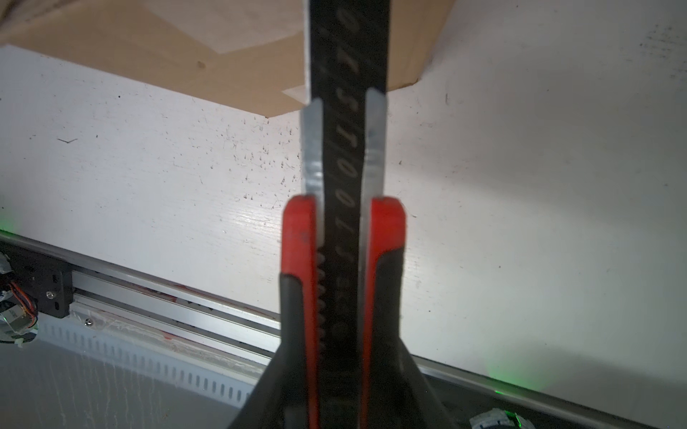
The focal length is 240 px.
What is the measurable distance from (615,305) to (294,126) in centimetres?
31.8

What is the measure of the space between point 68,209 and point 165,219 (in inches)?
4.94

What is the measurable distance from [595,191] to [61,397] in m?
0.68

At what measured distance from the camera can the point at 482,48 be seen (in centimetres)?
18.4

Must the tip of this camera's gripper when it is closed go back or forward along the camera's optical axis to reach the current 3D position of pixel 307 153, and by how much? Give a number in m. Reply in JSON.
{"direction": "back", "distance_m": 0.041}

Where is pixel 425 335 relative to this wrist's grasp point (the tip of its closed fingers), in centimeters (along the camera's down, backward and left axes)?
(6.7, -14.7, -8.4)

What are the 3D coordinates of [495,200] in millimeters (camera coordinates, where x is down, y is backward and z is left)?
(-9, -205, -130)

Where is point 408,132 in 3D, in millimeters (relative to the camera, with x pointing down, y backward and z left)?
(-62, -204, -56)

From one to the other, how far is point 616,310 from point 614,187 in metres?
0.10

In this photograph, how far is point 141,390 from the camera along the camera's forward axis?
0.32m

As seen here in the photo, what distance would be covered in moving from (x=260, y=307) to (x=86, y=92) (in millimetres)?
270

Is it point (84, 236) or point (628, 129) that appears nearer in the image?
point (628, 129)

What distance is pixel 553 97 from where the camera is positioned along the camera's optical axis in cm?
18.3

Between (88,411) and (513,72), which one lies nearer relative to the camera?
(513,72)

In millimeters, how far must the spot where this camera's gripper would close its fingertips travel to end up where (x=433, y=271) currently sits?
158

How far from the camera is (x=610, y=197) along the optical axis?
0.19 metres

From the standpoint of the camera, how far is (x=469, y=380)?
244mm

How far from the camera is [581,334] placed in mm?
218

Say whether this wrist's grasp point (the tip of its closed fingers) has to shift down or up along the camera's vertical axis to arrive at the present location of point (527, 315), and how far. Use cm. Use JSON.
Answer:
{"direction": "down", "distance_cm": 4.0}

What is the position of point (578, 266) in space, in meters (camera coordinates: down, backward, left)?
(0.045, -0.206, -0.202)

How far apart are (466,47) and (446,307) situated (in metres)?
0.21

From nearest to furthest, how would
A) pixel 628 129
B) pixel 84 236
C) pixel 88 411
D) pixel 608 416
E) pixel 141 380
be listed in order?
pixel 628 129
pixel 608 416
pixel 84 236
pixel 141 380
pixel 88 411

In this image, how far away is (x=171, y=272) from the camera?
27.3 centimetres

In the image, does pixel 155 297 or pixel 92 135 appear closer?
pixel 92 135

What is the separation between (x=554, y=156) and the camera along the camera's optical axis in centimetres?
19.2

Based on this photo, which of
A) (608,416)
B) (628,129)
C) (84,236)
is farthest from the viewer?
(84,236)

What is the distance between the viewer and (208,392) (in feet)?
0.99
